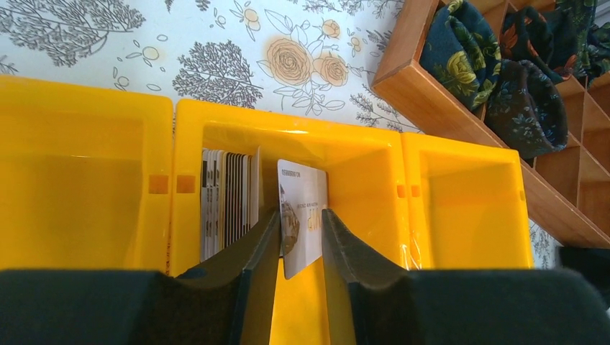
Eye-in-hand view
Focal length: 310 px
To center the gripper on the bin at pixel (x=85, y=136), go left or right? left
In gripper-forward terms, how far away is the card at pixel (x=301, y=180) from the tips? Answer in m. 0.022
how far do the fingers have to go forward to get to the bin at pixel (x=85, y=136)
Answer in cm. 1.6
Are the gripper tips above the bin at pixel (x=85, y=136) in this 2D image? no
